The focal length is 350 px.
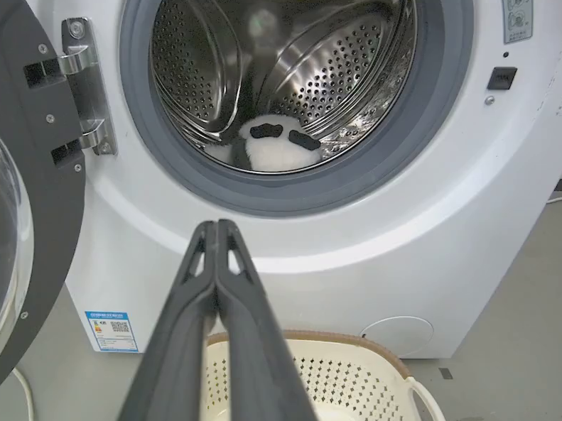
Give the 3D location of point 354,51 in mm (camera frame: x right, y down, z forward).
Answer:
(123, -274, 621)

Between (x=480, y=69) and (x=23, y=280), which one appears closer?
(x=23, y=280)

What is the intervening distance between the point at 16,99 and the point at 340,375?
1.740ft

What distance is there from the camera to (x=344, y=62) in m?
0.621

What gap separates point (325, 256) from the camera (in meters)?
0.484

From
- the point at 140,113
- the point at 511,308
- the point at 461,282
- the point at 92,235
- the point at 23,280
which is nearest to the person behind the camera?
the point at 23,280

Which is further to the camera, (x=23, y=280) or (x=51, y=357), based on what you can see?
(x=51, y=357)

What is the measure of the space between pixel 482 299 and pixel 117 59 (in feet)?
1.858

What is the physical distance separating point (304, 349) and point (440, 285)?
0.673 ft

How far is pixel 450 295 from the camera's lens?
532 millimetres

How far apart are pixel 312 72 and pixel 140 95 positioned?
1.242ft

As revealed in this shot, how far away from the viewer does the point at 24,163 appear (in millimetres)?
258

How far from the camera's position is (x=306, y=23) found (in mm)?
622

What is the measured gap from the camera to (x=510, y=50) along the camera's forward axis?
0.360 meters

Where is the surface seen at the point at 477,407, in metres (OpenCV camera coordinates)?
(0.305, 0.312, 0.603)

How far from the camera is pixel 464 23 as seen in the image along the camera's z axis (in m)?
0.337

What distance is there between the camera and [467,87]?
1.240 feet

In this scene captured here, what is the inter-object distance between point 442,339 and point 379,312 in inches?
5.33

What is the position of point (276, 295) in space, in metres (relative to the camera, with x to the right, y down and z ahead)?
(-0.009, 0.121, 0.502)

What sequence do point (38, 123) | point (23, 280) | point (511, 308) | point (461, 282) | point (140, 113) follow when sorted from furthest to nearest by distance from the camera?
point (511, 308)
point (461, 282)
point (140, 113)
point (38, 123)
point (23, 280)

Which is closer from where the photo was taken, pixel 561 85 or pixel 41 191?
pixel 41 191

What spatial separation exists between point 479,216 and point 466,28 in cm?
21.2

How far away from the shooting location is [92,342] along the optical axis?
0.546 meters
